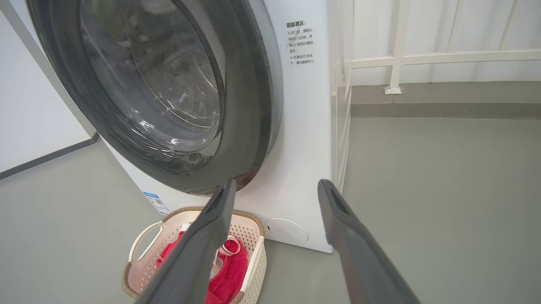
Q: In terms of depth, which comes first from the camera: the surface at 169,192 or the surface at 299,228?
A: The surface at 299,228.
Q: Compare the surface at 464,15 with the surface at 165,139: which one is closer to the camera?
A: The surface at 165,139 is nearer the lens.
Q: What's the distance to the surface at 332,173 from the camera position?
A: Roughly 323 mm.
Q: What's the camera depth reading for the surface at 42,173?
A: Maybe 1123 mm.
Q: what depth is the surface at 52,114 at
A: About 1087 mm from the camera.
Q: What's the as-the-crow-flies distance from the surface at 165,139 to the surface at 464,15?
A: The distance is about 1077 mm.
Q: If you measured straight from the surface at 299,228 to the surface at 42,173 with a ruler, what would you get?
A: My estimate is 1535 mm.
